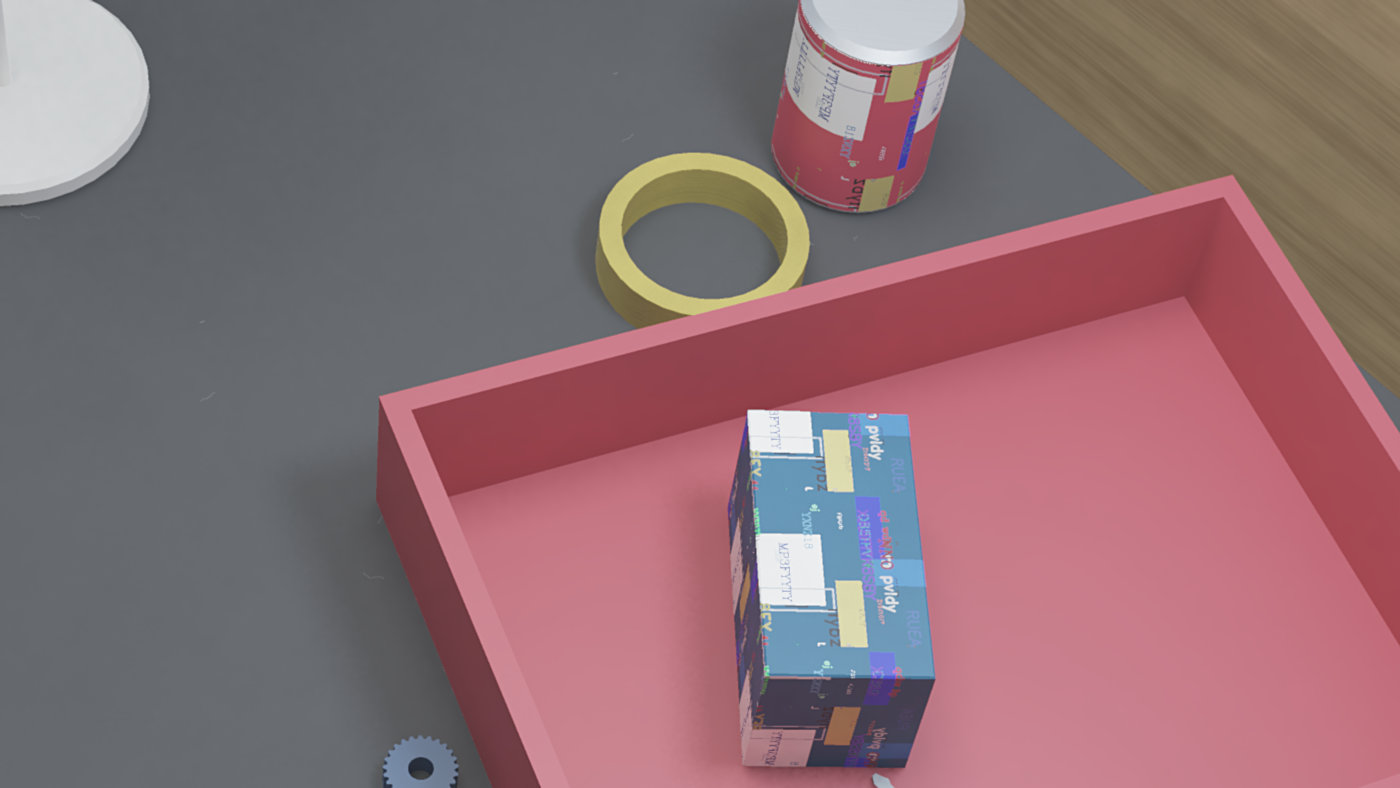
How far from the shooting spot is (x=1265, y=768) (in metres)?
1.18

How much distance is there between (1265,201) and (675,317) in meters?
0.61

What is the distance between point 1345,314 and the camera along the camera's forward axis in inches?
69.11

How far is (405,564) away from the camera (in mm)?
1192

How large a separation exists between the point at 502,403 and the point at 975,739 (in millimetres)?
239

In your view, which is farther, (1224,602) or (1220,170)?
(1220,170)

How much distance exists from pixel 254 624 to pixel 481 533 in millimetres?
103

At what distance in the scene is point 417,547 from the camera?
1.16 metres

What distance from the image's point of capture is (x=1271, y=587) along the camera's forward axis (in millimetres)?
1237

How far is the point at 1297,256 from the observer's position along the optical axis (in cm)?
176.1

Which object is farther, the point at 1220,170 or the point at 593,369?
the point at 1220,170

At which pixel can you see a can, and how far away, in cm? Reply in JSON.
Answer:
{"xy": [863, 98], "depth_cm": 127.2}

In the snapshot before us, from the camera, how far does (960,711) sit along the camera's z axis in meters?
1.18

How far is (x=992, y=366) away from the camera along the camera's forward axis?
1.29 m

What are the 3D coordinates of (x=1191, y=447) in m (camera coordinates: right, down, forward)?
(0.219, 0.024, 1.277)

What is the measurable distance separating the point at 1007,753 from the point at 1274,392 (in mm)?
220

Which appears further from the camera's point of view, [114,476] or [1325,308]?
[1325,308]

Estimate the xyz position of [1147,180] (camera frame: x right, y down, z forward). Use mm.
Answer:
(287, -137, 1833)
